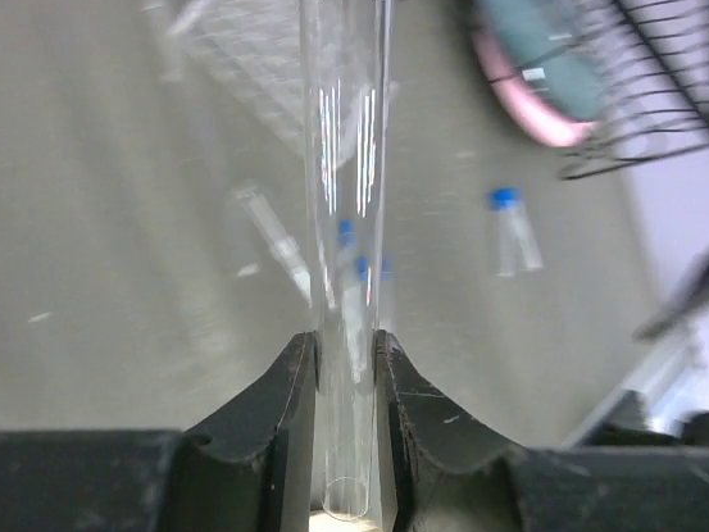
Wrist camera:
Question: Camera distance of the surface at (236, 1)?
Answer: around 34.1 cm

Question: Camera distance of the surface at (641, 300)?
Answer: around 66.9 cm

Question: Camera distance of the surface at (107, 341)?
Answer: around 26.4 cm

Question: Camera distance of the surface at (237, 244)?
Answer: around 32.0 cm

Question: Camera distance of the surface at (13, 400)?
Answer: around 23.5 cm

